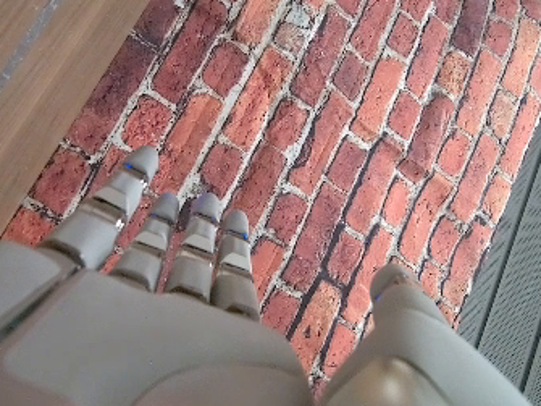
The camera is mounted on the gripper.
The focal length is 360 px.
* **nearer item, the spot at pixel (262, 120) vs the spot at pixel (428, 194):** The spot at pixel (262, 120).
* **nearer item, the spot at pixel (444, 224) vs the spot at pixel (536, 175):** The spot at pixel (444, 224).
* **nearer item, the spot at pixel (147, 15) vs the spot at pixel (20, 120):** The spot at pixel (20, 120).
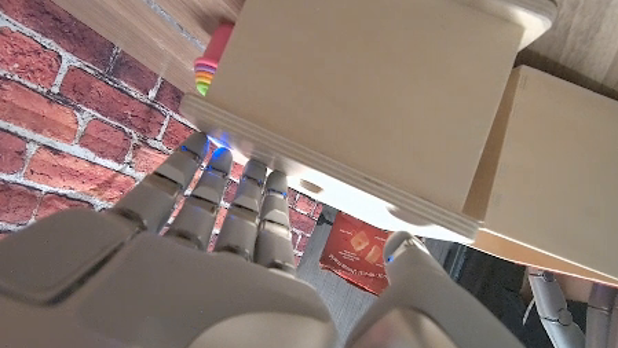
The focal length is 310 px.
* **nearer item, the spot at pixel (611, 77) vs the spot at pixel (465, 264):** The spot at pixel (611, 77).
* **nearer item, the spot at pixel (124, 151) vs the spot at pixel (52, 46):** The spot at pixel (52, 46).
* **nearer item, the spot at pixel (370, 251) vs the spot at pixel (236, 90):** The spot at pixel (236, 90).
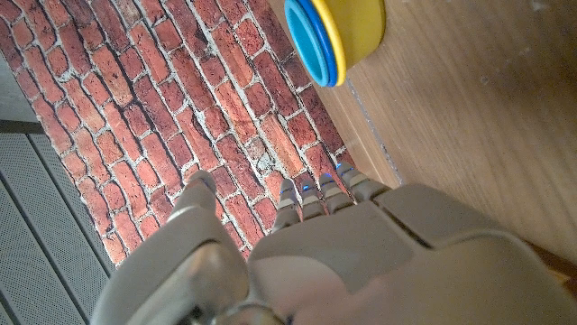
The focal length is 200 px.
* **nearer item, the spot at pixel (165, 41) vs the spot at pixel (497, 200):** The spot at pixel (497, 200).
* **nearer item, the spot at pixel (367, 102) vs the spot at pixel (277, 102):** The spot at pixel (367, 102).
